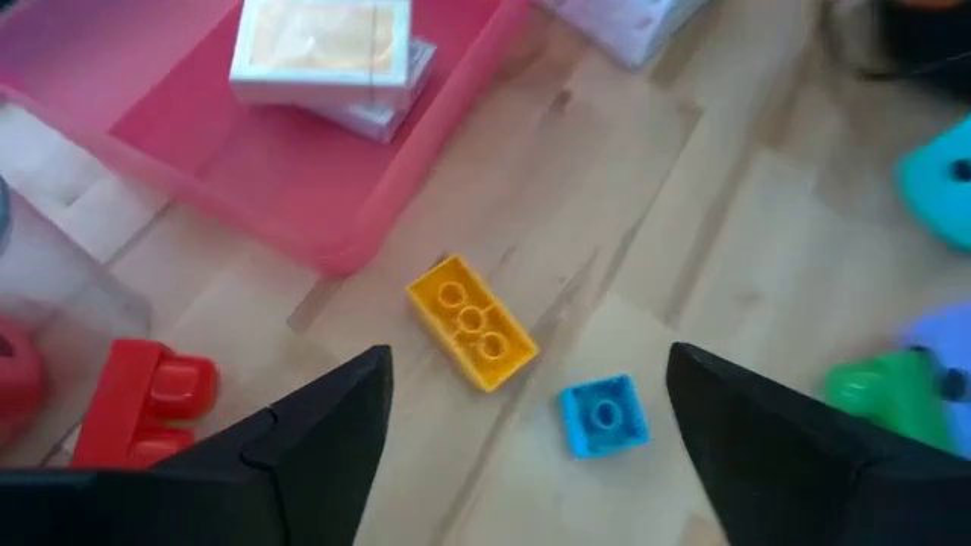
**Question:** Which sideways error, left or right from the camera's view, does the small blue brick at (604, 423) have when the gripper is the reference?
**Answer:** right

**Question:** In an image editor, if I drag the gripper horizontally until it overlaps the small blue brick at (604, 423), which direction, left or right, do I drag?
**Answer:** right

